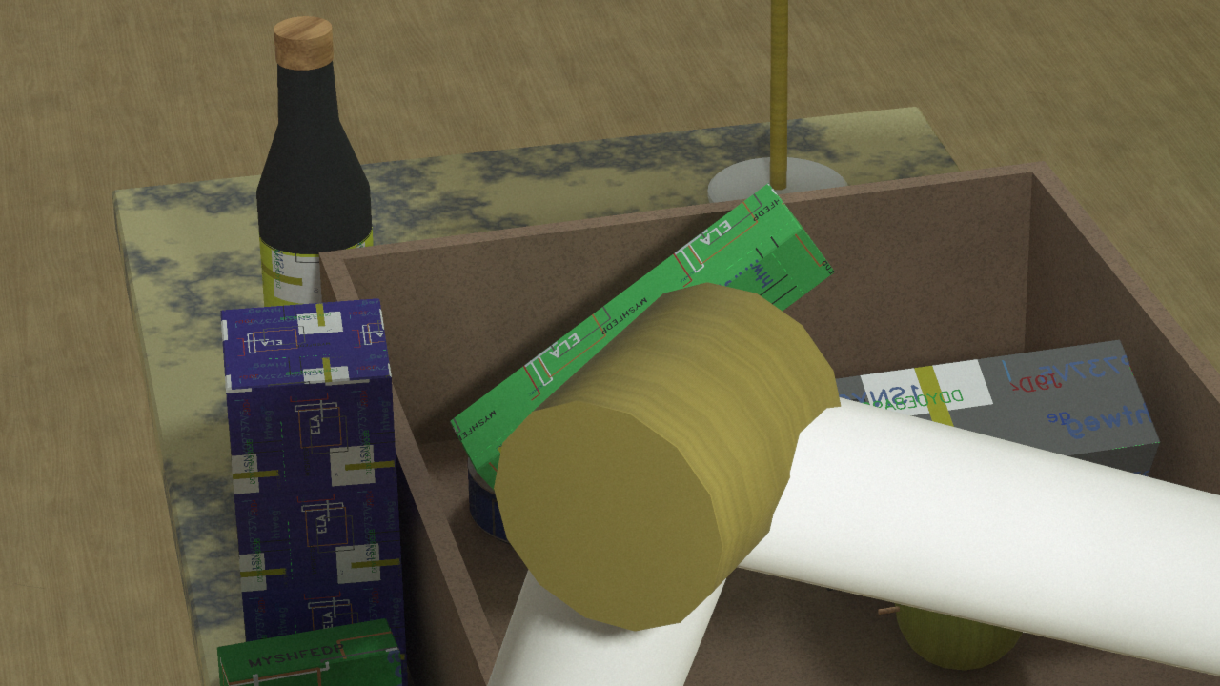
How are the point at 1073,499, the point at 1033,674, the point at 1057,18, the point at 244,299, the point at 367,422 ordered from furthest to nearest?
the point at 1057,18
the point at 244,299
the point at 1033,674
the point at 367,422
the point at 1073,499

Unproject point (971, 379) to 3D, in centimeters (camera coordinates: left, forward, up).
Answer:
(-17.8, 174.7, -1.8)

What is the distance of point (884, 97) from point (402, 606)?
248.5 cm

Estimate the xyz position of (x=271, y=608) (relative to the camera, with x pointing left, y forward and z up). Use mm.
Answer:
(156, 1634, -122)

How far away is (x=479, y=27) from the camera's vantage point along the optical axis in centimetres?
425.5

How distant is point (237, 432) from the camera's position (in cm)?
158.7

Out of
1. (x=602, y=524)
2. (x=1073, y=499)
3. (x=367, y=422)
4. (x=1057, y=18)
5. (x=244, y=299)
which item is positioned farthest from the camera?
(x=1057, y=18)

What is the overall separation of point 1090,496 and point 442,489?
2.485 feet

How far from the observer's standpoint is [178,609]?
3145mm

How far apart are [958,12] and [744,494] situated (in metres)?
3.258

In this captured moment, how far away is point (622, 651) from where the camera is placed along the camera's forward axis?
1.113 metres

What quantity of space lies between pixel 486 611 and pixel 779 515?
68.8 cm

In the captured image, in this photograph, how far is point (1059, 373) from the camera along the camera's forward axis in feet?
5.754

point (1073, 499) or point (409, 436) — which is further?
point (409, 436)

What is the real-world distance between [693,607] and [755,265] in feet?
2.275

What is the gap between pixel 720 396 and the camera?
1068mm

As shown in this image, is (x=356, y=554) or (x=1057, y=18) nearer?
(x=356, y=554)

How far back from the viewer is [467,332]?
1.882 meters

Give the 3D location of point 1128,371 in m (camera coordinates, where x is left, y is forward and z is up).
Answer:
(-0.257, 1.759, -0.014)

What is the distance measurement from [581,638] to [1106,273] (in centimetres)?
77.3

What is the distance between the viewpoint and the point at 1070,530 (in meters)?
1.140

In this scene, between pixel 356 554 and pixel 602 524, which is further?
pixel 356 554

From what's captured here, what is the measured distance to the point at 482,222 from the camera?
214.4cm
